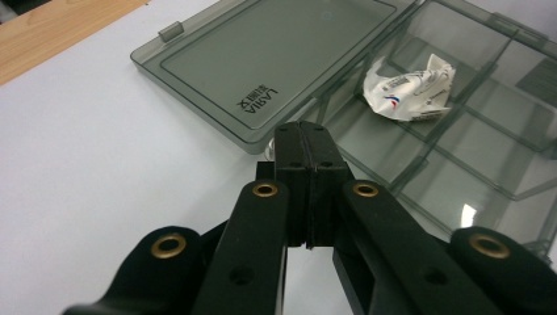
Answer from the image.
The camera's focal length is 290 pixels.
please estimate depth for the spot at pixel (114,129)
Tell me briefly.
Answer: It's roughly 19.4 cm from the lens.
please estimate depth for the spot at pixel (142,200)
Tell me briefly.
Answer: It's roughly 17.2 cm from the lens.
please estimate depth for the spot at pixel (113,126)
Tell me briefly.
Answer: It's roughly 19.5 cm from the lens.
